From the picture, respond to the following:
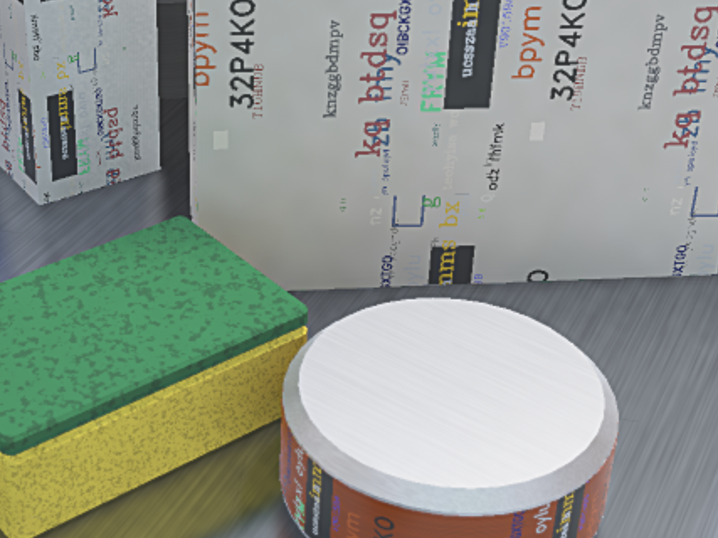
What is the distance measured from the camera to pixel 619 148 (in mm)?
465

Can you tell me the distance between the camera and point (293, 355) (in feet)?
1.360

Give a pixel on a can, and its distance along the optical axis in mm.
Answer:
(446,446), 366 mm

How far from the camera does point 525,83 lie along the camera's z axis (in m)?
0.448

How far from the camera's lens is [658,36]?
1.461ft

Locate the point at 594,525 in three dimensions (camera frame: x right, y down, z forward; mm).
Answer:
(59, 64, 383)

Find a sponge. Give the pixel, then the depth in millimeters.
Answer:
[98,372], 382 millimeters

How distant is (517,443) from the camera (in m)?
0.368

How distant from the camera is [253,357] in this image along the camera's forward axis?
1.325 ft

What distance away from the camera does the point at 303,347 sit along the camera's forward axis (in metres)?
0.401

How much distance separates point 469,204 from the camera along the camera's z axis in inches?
18.45
